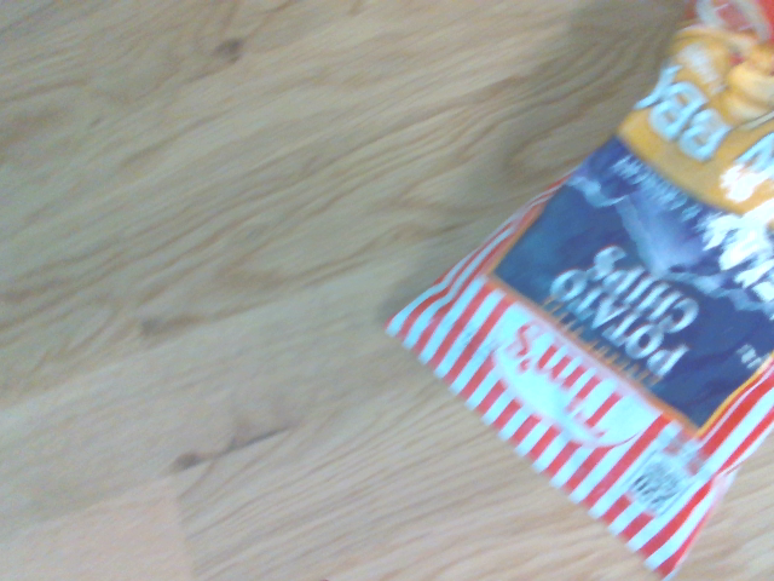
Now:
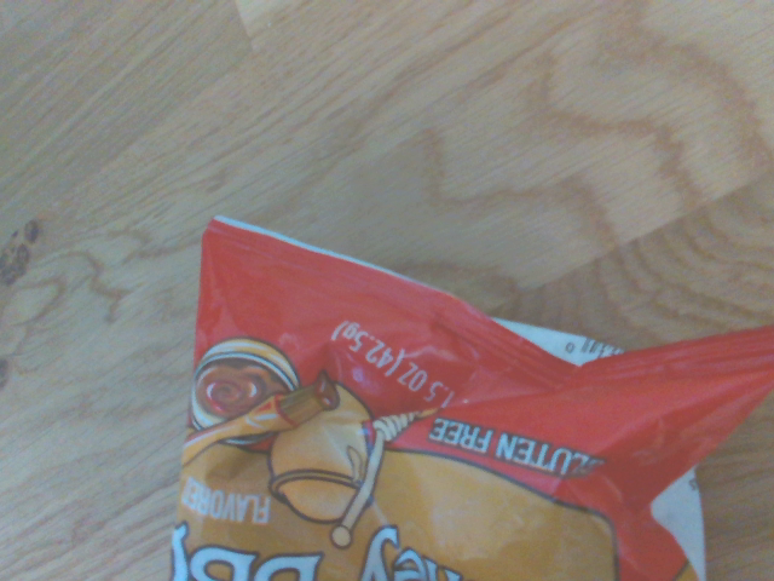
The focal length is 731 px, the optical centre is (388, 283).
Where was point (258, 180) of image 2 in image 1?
out of view
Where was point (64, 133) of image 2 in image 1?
out of view
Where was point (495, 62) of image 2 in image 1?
out of view
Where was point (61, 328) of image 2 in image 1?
[286, 30]
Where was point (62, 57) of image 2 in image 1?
out of view
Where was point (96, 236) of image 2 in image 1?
out of view
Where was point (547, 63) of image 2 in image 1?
out of view
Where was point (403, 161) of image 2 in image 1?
out of view
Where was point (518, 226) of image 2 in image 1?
out of view
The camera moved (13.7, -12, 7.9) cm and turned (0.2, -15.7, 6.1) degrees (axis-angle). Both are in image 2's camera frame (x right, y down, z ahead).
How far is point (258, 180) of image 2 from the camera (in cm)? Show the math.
Same point in image 1: out of view, so can't triangulate
Depth ≈ 21.2 cm
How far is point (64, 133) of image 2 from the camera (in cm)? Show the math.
Same point in image 1: out of view, so can't triangulate
Depth ≈ 24.7 cm
